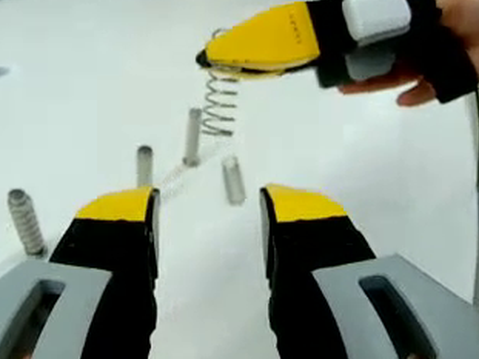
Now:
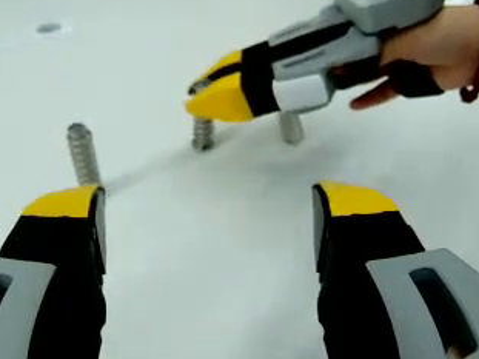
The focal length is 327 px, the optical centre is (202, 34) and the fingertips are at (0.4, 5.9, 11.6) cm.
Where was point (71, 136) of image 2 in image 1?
[11, 201]
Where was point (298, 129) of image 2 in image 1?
[239, 191]
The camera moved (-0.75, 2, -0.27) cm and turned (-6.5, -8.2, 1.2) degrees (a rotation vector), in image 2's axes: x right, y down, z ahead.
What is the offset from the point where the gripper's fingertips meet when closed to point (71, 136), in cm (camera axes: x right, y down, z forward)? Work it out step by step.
In image 1: (11, 201)
Lens distortion: too large to triangulate
Depth by eye ≈ 17.0 cm
Right of the camera ≈ -7.5 cm
Down from the camera ≈ 5.8 cm
Offset = (right, down, depth) − fingertips = (-7.5, 5.8, 17.0) − (0.4, 5.9, 11.6) = (-7.9, -0.1, 5.4) cm
Between the fingers? no
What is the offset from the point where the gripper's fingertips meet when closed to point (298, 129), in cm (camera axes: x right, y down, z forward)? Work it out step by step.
In image 1: (239, 191)
Lens distortion: too large to triangulate
Depth by eye ≈ 25.8 cm
Right of the camera ≈ 8.0 cm
Down from the camera ≈ 8.0 cm
Offset = (right, down, depth) − fingertips = (8.0, 8.0, 25.8) − (0.4, 5.9, 11.6) = (7.6, 2.1, 14.2) cm
Between the fingers? no
